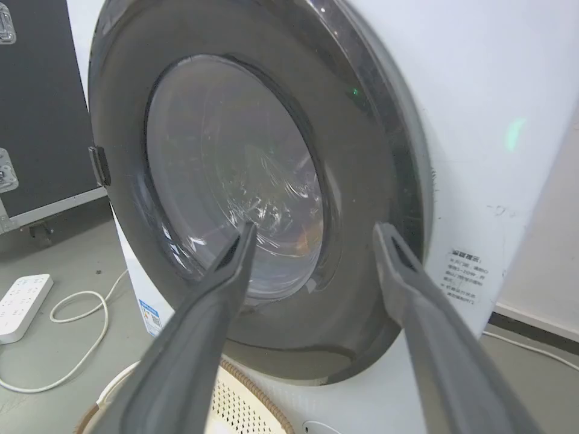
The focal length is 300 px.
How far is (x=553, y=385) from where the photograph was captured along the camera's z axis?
0.62m

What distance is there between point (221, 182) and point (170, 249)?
0.476 ft

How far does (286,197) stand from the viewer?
34.6 centimetres

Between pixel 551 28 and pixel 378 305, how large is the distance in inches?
8.64

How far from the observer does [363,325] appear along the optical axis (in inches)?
10.20

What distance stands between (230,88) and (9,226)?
103.2cm

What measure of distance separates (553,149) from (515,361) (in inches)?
29.81

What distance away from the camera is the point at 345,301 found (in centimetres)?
27.0

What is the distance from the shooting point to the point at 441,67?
196 mm

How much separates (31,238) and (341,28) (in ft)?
4.71

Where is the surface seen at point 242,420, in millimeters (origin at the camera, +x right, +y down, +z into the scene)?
(-85, 368, 532)

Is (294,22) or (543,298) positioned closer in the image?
(294,22)

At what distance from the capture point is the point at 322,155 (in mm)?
242

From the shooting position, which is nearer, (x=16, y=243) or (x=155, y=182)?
(x=155, y=182)

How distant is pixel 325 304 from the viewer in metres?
0.29

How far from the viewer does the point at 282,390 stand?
18.46 inches

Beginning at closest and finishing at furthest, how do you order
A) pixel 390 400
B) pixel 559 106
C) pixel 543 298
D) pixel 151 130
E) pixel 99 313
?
pixel 559 106, pixel 390 400, pixel 151 130, pixel 543 298, pixel 99 313

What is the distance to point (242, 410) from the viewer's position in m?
0.53

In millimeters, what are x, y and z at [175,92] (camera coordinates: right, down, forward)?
(-141, -154, 369)

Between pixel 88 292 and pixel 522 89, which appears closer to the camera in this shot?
pixel 522 89

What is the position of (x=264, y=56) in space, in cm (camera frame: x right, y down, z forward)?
(-2.1, -13.3, 24.4)

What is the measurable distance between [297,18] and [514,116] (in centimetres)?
16.1

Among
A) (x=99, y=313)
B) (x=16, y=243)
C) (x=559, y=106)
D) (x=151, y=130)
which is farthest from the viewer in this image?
(x=16, y=243)
